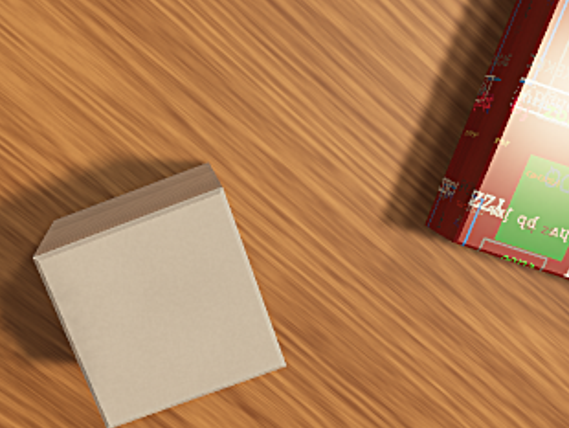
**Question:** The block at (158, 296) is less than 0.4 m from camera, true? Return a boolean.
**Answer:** true

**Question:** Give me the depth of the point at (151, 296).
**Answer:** 0.181 m

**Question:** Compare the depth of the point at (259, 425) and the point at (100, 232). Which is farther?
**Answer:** the point at (259, 425)

